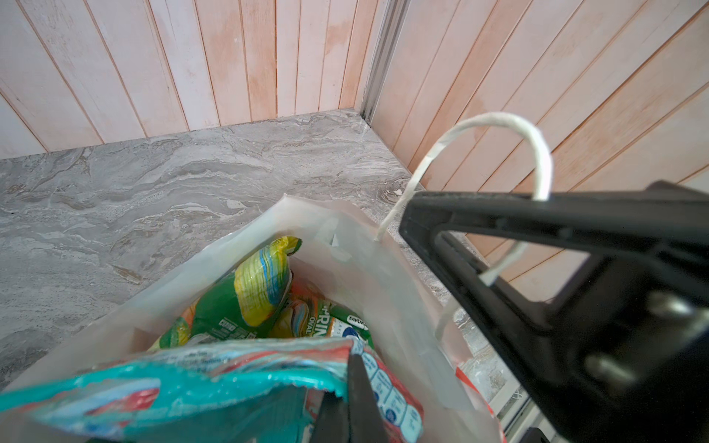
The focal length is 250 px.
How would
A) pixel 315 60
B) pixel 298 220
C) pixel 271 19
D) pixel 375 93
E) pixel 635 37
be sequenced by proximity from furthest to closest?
pixel 375 93
pixel 315 60
pixel 271 19
pixel 635 37
pixel 298 220

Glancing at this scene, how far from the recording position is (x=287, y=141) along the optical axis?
23.57 inches

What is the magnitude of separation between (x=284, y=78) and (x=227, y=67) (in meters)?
0.124

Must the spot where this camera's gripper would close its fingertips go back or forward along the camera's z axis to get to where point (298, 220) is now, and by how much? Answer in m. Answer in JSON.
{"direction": "forward", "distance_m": 0.085}

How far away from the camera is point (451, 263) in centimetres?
9.1

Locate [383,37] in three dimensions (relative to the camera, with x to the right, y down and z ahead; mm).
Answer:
(92, -451, 624)

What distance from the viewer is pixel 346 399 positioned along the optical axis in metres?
0.072

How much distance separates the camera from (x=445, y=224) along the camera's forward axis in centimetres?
8.7

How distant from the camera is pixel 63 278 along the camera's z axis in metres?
0.344

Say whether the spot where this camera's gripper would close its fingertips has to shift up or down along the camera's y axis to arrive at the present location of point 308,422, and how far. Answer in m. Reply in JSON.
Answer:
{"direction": "down", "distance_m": 0.026}

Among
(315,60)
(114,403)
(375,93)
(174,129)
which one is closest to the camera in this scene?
(114,403)

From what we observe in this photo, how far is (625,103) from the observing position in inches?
14.21

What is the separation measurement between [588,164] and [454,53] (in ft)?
1.060

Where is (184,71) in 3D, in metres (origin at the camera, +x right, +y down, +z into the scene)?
(-0.307, -0.277, 0.467)

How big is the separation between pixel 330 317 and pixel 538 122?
0.498 metres

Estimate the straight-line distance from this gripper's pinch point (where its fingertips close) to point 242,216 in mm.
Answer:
420

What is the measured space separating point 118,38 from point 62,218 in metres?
0.279

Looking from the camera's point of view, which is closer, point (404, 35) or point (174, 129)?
point (174, 129)

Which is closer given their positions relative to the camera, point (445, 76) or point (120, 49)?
point (120, 49)

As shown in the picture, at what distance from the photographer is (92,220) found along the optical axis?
0.394 m

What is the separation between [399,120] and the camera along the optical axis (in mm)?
699

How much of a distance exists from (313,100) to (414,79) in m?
0.264

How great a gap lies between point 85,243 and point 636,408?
0.563 meters

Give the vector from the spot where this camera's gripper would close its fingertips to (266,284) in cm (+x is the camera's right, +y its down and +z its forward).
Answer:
(-5.5, -1.5, 7.6)

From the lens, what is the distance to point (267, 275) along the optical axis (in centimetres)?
16.9

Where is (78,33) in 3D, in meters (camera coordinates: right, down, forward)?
(-0.397, -0.271, 0.367)

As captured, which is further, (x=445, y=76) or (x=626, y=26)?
(x=445, y=76)
